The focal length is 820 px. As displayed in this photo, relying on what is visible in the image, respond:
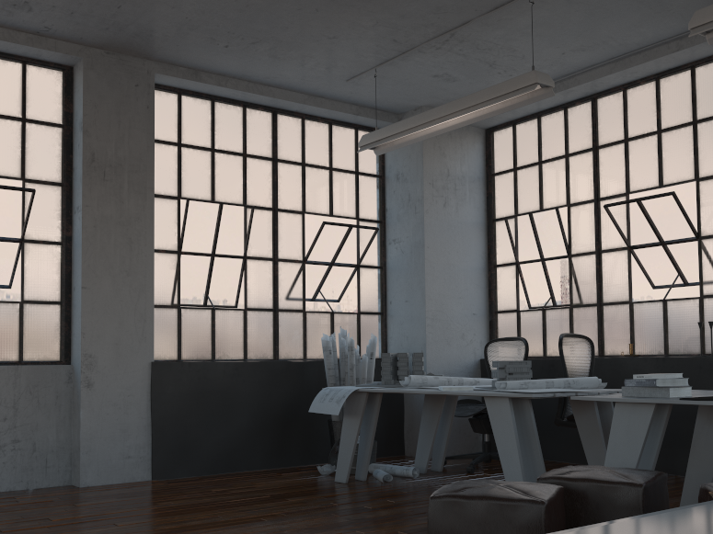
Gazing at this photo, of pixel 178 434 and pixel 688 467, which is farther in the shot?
pixel 178 434

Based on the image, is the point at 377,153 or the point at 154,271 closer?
the point at 154,271

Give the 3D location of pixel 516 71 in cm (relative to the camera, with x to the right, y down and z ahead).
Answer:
(132, -161, 683)

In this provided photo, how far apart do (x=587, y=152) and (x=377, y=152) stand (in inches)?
74.7

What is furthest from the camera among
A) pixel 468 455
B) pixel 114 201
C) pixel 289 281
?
pixel 289 281

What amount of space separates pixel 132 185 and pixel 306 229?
1462 centimetres

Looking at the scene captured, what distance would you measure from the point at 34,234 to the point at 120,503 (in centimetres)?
217

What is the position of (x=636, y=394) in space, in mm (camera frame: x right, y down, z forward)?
(1414, 647, 4106)

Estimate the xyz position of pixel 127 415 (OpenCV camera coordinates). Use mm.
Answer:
(-1721, 1118, 6053)

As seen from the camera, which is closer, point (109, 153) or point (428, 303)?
point (109, 153)

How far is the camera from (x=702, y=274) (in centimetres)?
624

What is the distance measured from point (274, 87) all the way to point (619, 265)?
3298 millimetres

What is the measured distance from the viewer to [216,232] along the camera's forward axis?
6.86 metres

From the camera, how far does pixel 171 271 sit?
6.67m

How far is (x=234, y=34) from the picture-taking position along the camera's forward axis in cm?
600

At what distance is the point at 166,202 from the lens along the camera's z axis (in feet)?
22.0

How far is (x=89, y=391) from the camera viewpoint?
5905mm

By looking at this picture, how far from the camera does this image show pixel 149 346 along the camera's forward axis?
6.21 metres

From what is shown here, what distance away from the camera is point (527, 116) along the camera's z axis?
7.74 metres

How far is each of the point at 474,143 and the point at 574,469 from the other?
16.4 ft

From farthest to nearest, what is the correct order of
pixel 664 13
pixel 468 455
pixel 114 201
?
pixel 468 455, pixel 114 201, pixel 664 13

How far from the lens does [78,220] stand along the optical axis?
6071 mm

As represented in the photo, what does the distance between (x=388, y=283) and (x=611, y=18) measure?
319 cm
